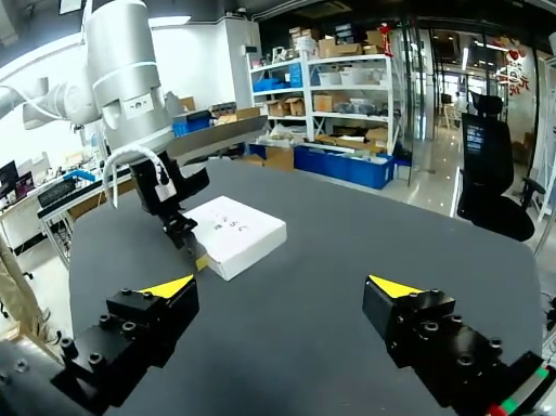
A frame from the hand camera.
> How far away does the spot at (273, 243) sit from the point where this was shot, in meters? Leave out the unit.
0.389
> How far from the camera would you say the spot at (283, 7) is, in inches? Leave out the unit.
107.1
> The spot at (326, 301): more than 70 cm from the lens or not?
no
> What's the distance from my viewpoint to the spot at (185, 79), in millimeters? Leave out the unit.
3005
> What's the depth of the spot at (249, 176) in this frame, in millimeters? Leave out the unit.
745
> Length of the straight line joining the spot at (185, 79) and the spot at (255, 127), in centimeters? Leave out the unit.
171.9
